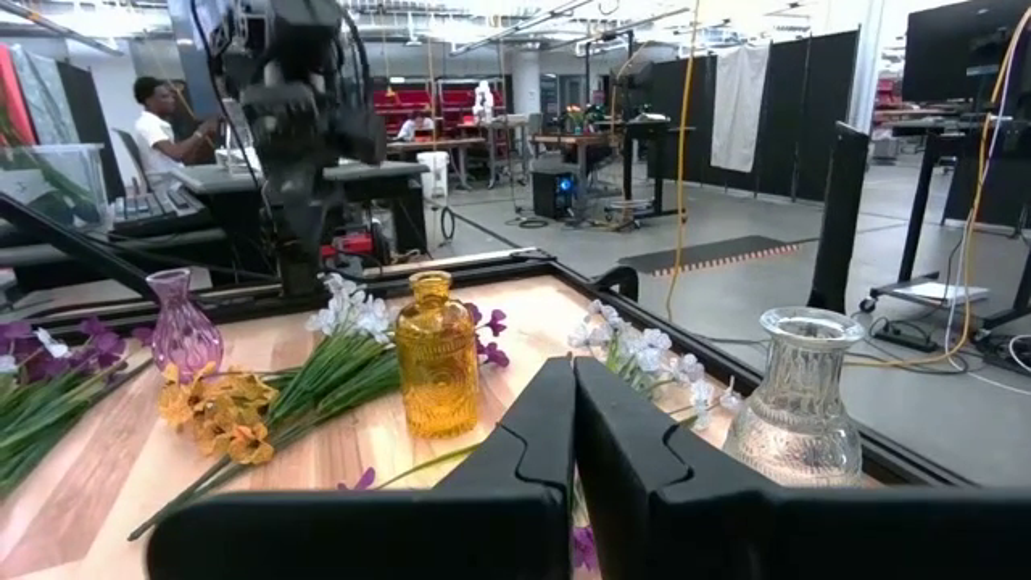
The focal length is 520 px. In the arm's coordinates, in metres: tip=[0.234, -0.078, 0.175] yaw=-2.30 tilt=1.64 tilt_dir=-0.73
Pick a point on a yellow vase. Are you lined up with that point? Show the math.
Yellow vase: at (435, 321)
Where the gripper would land if it went straight down: below the picture
Gap right in the picture: about -0.082 m
Gap up in the picture: about 0.284 m
Picture right, in the arm's axes = (cos(yaw), sin(yaw)) = (cos(-2.30), sin(-2.30)) = (-0.666, -0.746)
Picture up, in the arm's axes = (-sin(yaw), cos(yaw)) = (0.746, -0.666)
Move = gap right * picture right + gap up * picture up = -0.082 * (-0.666, -0.746) + 0.284 * (0.746, -0.666) = (0.266, -0.128) m
New position = tip + move = (0.234, -0.078) + (0.266, -0.128) = (0.500, -0.206) m
Distance to move = sqrt(0.266^2 + (-0.128)^2) = 0.295 m
Lined up (within 0.02 m)? 0.295 >= 0.02, so no
